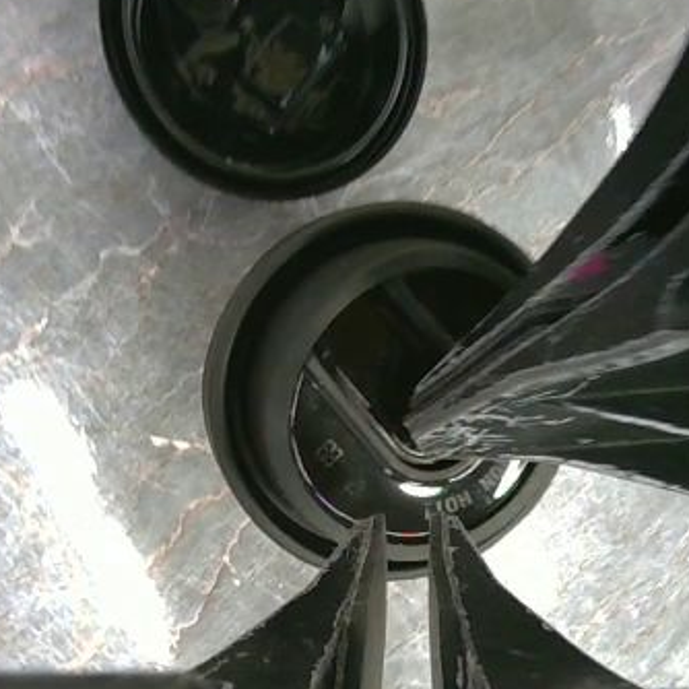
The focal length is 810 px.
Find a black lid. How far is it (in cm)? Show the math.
Pixel: (267, 54)
Edges: (110, 67), (423, 67)
Size in pixels = 423 − 110 = 313 px
Physical size ≈ 8.7 cm
Distance from the camera = focal length × physical size ÷ size in pixels = 810 × 8.7 ÷ 313 = 22.5 cm
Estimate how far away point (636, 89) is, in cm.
29.0
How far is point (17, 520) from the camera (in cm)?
25.4
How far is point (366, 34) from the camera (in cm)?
23.9
